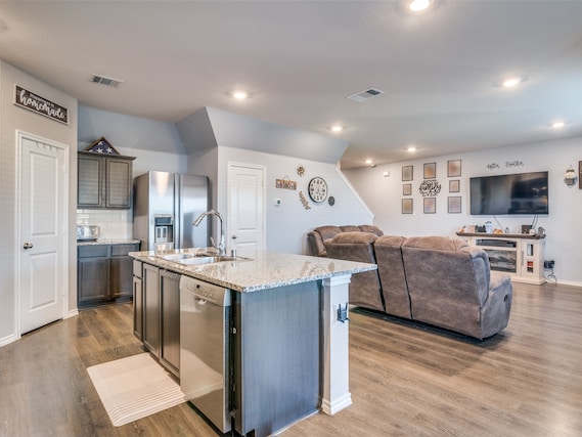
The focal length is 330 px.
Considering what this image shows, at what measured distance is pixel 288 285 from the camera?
6.34 ft

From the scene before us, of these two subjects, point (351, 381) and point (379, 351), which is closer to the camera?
point (351, 381)

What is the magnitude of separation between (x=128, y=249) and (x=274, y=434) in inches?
150

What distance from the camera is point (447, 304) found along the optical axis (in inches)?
132

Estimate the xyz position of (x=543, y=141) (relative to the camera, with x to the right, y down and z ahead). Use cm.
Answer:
(499, -151, 642)

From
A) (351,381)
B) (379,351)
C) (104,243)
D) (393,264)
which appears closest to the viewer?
(351,381)

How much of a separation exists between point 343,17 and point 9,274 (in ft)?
13.0

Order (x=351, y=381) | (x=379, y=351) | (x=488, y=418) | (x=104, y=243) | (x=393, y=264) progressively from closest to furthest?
(x=488, y=418) → (x=351, y=381) → (x=379, y=351) → (x=393, y=264) → (x=104, y=243)

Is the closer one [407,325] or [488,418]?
[488,418]

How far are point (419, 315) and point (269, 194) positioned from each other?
3.38m

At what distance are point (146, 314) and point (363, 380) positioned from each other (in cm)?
196

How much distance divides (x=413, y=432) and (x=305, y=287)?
3.45ft

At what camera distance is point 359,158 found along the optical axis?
8.40 meters

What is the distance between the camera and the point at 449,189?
7.84 m

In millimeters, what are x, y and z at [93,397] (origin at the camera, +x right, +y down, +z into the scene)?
(-1381, 1255, 2385)

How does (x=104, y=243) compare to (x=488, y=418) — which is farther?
(x=104, y=243)

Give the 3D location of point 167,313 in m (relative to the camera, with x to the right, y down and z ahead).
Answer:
(-0.96, 0.74, 2.62)

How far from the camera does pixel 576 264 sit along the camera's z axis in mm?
6056

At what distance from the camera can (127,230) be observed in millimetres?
5366

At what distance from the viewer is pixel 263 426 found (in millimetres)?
1913

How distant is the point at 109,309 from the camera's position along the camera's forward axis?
4592 millimetres

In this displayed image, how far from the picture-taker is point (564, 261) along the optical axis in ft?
20.3

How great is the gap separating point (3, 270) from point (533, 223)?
27.4 ft
